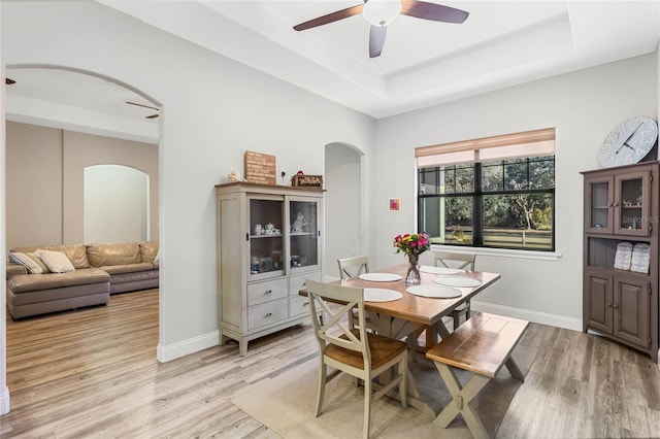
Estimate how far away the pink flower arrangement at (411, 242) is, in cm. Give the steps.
Edge pixels: (392, 245), (430, 244)
Physical span ≈ 31.1 cm
Apparent span = √((430 - 392)² + (245 - 244)²) = 38 px
Focal length ≈ 330 px
Distance from the camera = focal length · physical span / apparent span = 330 · 31.1 / 38 = 270.1 cm
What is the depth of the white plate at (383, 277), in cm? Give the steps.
Edge pixels: (359, 277), (402, 277)
Physical span ≈ 39.4 cm
Apparent span = 402 - 359 = 43 px
Distance from the camera = focal length · physical span / apparent span = 330 · 39.4 / 43 = 302.4 cm
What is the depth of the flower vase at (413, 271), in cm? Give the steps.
Edge pixels: (411, 253), (413, 285)
Physical span ≈ 27.1 cm
Apparent span = √((413 - 411)² + (285 - 253)²) = 32 px
Distance from the camera = focal length · physical span / apparent span = 330 · 27.1 / 32 = 279.5 cm
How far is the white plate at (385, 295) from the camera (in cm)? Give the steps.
Edge pixels: (363, 295), (402, 295)
Physical span ≈ 28.1 cm
Apparent span = 402 - 363 = 39 px
Distance from the camera = focal length · physical span / apparent span = 330 · 28.1 / 39 = 237.8 cm
